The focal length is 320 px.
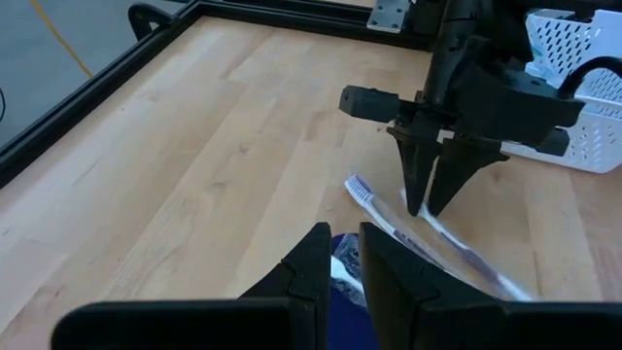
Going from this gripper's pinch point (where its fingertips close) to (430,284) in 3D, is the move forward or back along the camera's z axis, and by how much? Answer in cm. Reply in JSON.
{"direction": "back", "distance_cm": 4.6}

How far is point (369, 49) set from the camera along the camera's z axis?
1.522ft

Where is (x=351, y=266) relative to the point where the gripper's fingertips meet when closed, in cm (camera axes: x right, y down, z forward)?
(2.0, 5.1, 14.1)

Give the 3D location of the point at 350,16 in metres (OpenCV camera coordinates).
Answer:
(0.059, -0.258, 0.498)

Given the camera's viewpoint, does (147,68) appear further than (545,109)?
Yes

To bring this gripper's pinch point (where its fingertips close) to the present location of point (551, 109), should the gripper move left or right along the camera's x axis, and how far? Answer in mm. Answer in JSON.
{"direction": "right", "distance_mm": 129}

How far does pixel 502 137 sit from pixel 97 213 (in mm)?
333

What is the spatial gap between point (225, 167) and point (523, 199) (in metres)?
0.292

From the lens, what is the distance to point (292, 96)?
392 mm

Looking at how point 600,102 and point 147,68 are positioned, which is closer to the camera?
point 600,102

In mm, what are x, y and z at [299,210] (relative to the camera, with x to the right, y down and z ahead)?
(-13, 30, 289)

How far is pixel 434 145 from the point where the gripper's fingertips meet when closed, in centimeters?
16.2

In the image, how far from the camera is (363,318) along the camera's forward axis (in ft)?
0.752

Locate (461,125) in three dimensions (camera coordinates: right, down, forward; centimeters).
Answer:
(10.5, -3.7, 22.4)

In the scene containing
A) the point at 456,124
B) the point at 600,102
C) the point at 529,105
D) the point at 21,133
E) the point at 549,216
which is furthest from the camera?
the point at 21,133

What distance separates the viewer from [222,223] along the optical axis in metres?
0.281

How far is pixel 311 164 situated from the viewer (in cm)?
32.3

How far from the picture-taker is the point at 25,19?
227.0 cm

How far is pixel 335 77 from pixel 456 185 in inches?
9.00

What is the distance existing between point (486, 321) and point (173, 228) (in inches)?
10.99

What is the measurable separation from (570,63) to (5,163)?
648 mm

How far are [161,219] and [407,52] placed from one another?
1.293 feet

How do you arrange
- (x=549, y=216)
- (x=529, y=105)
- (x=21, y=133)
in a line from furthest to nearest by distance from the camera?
(x=21, y=133) → (x=549, y=216) → (x=529, y=105)

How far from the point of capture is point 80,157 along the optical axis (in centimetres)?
32.7

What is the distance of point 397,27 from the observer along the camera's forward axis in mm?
455

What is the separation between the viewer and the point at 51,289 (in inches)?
9.53

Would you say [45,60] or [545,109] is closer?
[545,109]
